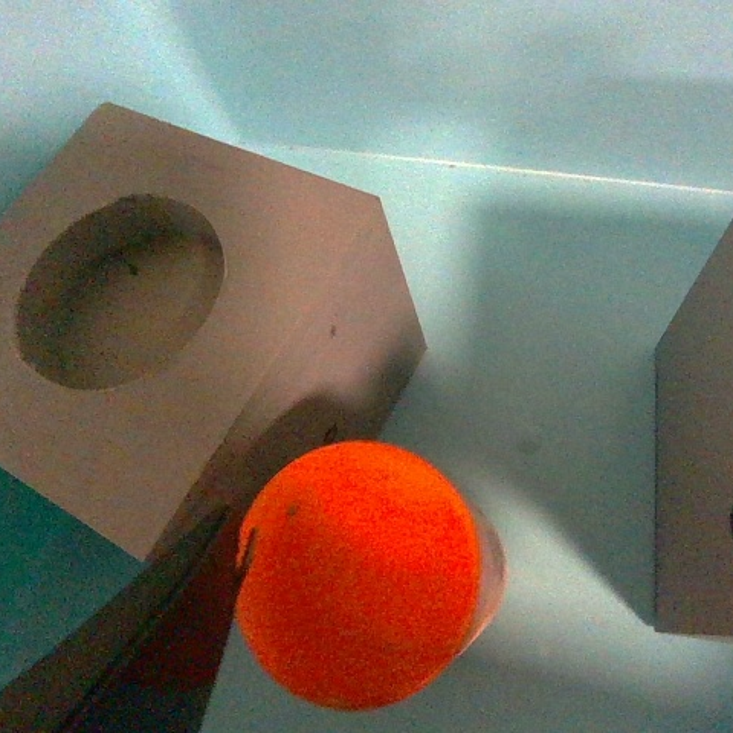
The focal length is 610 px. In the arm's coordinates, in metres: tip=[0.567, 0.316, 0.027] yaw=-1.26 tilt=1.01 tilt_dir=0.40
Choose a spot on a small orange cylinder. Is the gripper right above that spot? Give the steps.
Small orange cylinder: at (364, 568)
Spot straight below the gripper: (464, 528)
Error right in the image ≈ -0.018 m
Error up in the image ≈ -0.007 m
Image right, in the arm's axes = (cos(yaw), sin(yaw)) = (cos(-1.26), sin(-1.26)) = (0.306, -0.952)
Image up, in the arm's axes = (-sin(yaw), cos(yaw)) = (0.952, 0.306)
Move = error right × image right + error up × image up = -0.018 × (0.306, -0.952) + (-0.007) × (0.952, 0.306) = (-0.012, 0.015) m
New position = tip + move = (0.567, 0.316) + (-0.012, 0.015) = (0.555, 0.331) m
Distance to move = √((-0.012)² + 0.015²) = 0.019 m
Lined up (within 0.02 m)? 0.019 < 0.02, so yes
